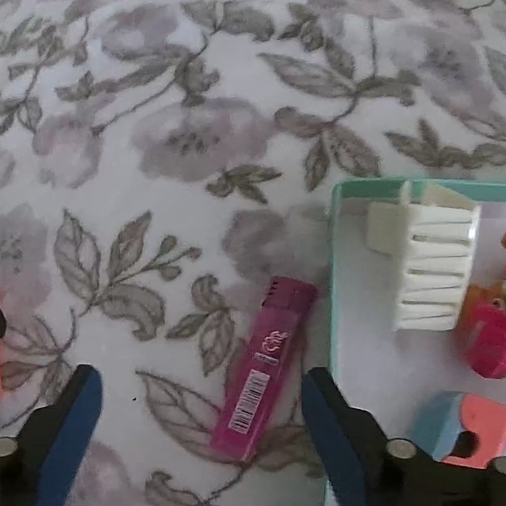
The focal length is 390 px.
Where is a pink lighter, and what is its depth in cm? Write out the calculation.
Location: (265, 367)
Endpoints: (237, 359), (285, 378)
Apparent span = √((285 − 237)² + (378 − 359)²) = 52 px
Real span ≈ 2.1 cm
Depth = focal length × real span / apparent span = 390 × 2.1 / 52 = 15.8 cm
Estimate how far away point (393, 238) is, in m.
0.152
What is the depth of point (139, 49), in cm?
22.8
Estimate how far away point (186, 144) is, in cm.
20.0
